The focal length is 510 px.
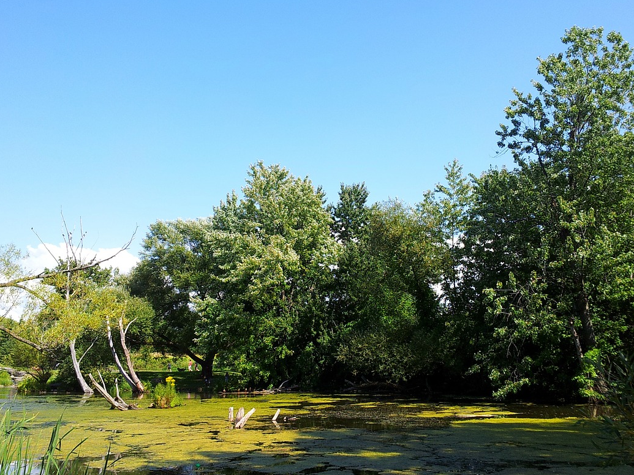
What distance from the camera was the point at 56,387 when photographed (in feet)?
96.2

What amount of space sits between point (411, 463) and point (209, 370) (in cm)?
2756

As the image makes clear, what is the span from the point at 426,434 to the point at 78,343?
2368 cm

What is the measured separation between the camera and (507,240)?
1699cm

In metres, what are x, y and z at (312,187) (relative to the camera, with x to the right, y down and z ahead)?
(-0.26, -2.61, 26.85)

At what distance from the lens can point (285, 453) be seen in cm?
906

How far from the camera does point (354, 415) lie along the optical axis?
567 inches

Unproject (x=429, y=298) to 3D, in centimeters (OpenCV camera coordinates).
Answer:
(515, 279, 2355)

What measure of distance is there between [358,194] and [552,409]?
1996 cm

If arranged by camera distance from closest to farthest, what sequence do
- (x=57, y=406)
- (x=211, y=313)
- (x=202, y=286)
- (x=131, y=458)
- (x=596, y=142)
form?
(x=131, y=458)
(x=596, y=142)
(x=57, y=406)
(x=211, y=313)
(x=202, y=286)

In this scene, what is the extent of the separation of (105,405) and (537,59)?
1935 cm

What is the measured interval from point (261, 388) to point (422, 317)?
8.70 meters

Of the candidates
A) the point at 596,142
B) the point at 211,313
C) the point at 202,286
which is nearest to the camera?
the point at 596,142

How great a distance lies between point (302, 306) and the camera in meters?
25.0

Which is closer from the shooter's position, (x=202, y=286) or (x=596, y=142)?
(x=596, y=142)

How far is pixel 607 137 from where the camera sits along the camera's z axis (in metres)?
15.5

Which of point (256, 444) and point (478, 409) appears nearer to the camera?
point (256, 444)

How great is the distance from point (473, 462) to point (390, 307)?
53.6ft

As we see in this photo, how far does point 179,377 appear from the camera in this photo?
37.6 meters

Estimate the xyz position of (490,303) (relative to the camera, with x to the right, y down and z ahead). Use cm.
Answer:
(615, 234, 1825)

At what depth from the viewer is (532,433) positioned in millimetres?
10637

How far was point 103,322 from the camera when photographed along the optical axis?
22068 millimetres
